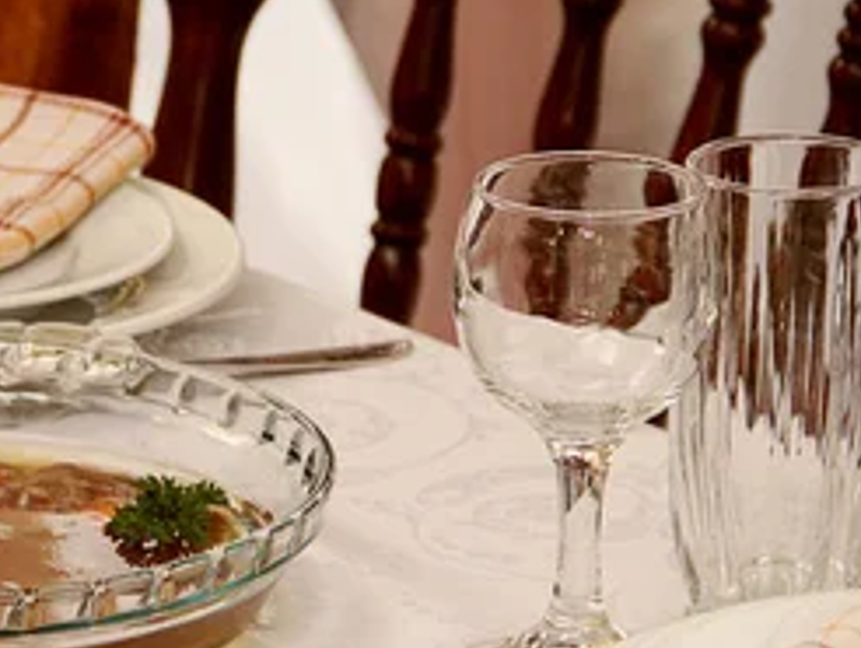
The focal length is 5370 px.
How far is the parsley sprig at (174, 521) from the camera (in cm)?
148.0
